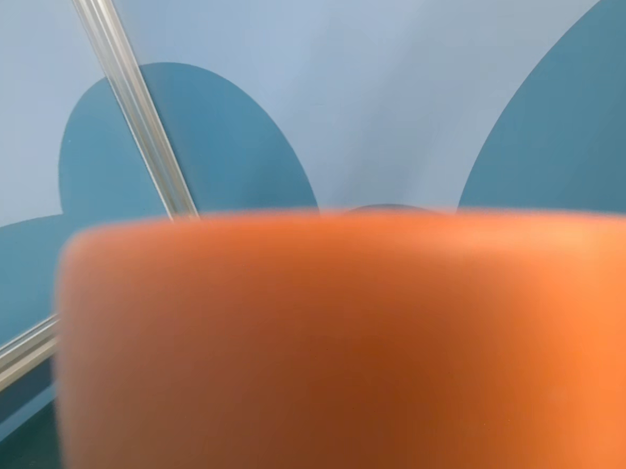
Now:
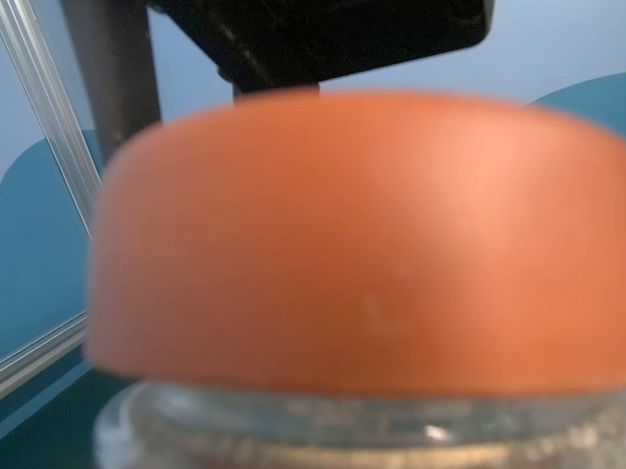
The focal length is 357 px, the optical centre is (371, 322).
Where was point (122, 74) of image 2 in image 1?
moved
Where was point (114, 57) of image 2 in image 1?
moved
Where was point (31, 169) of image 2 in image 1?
[95, 110]
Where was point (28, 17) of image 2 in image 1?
out of view
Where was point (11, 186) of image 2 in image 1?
[78, 128]
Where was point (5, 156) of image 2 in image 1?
[69, 96]
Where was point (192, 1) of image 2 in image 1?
moved
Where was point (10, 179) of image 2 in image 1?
[76, 120]
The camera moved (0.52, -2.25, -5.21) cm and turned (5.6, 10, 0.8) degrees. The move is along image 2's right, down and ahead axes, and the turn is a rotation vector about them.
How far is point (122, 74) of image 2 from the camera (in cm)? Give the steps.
In image 1: it moved, so can't triangulate
Depth ≈ 6.7 cm
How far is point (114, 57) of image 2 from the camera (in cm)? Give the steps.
In image 1: it moved, so can't triangulate
Depth ≈ 6.5 cm
